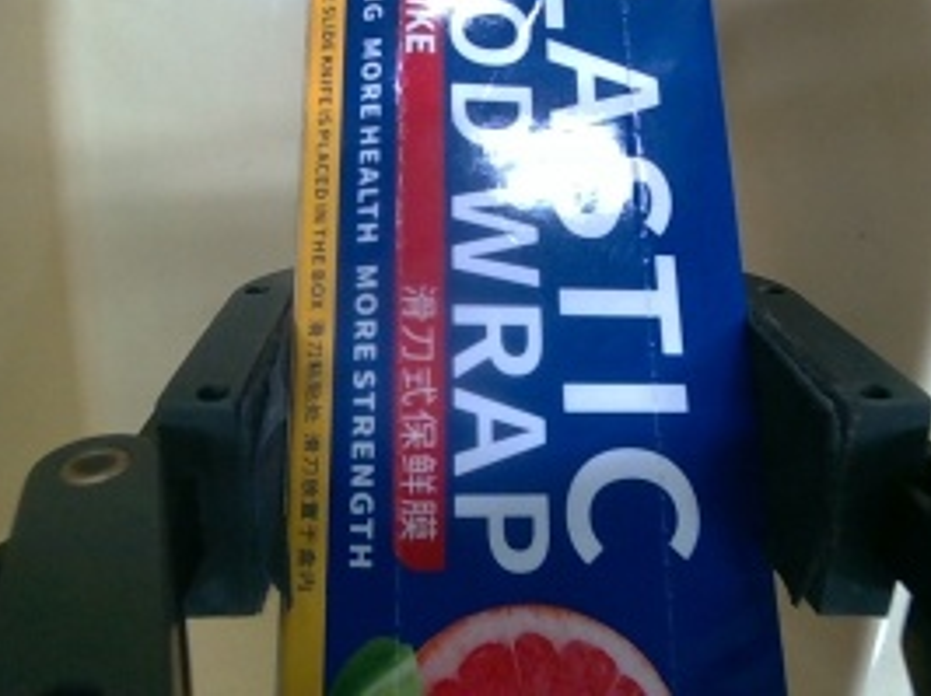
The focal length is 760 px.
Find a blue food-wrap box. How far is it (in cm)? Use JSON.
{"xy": [526, 557], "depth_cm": 7.9}
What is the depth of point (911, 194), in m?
0.10
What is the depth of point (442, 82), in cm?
9.0
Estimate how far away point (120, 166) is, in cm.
21.2
